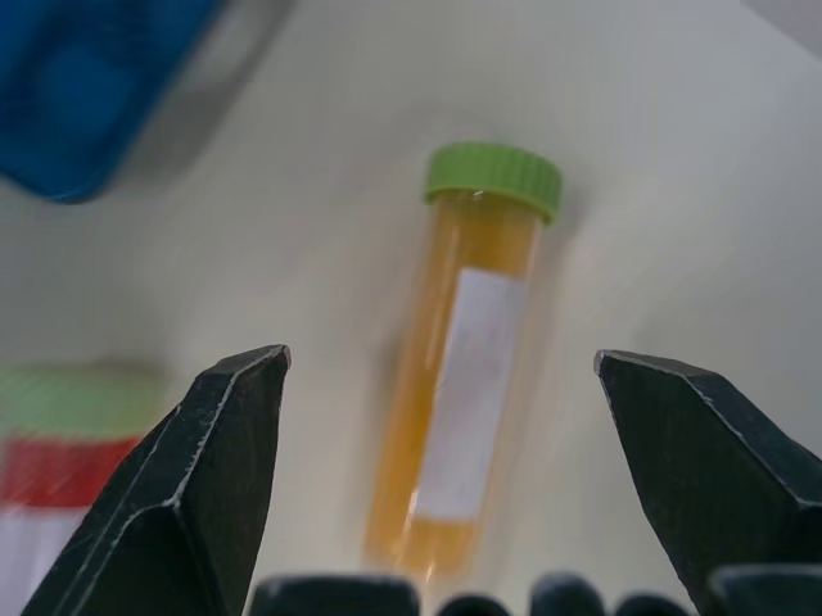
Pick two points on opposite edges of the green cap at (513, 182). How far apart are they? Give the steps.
True size ≈ 3.6 cm
Edge pixels: (429, 166), (560, 191)
Size in pixels = √((560 - 429)² + (191 - 166)²) = 133 px
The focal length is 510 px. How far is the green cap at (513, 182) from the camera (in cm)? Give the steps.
Distance = focal length · true size / size in pixels = 510 · 3.6 / 133 = 13.8 cm
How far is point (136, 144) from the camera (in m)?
0.14
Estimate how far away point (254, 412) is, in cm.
8.1
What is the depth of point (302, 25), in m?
0.15
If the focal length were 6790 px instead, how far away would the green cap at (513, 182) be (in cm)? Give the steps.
Distance = focal length · true size / size in pixels = 6790 · 3.6 / 133 = 183.8 cm
